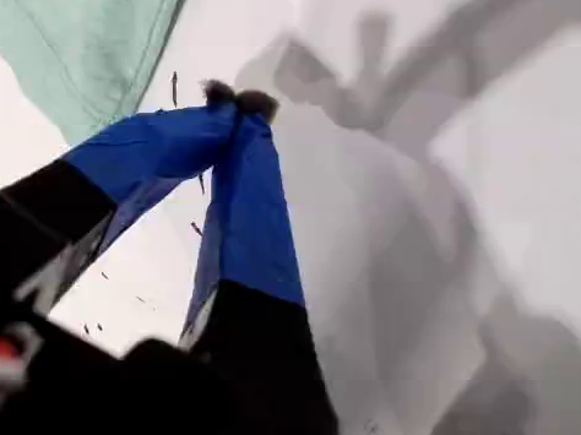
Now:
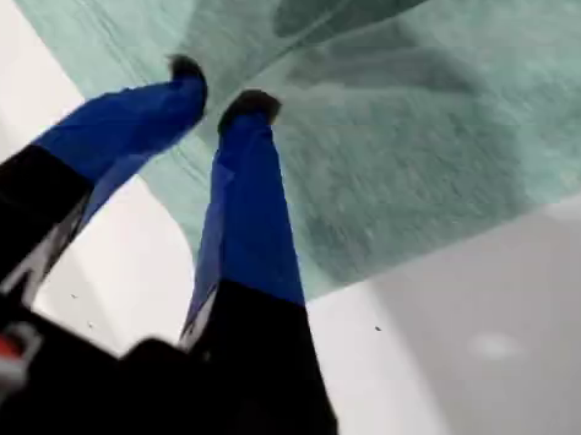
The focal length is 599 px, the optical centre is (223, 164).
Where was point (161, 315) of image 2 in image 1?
out of view
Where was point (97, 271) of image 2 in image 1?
out of view
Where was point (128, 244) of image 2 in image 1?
out of view
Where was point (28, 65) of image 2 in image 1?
out of view
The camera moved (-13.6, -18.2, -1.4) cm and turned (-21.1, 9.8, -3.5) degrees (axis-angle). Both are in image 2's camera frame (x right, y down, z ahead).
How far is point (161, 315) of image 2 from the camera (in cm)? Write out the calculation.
Same point in image 1: out of view, so can't triangulate
Depth by eye ≈ 26.9 cm
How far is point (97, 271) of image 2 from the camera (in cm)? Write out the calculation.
Same point in image 1: out of view, so can't triangulate
Depth by eye ≈ 28.2 cm
